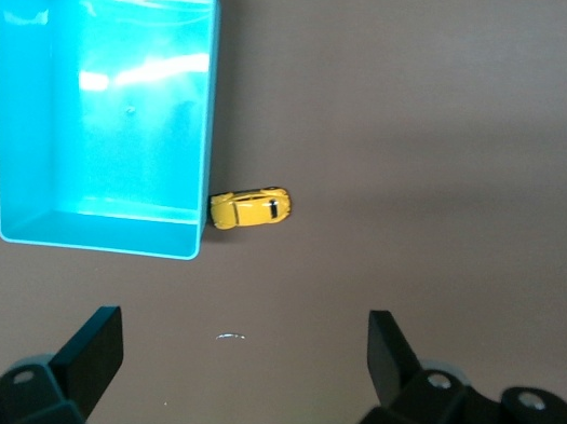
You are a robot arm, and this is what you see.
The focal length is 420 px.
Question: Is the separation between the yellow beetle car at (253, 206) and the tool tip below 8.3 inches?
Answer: no

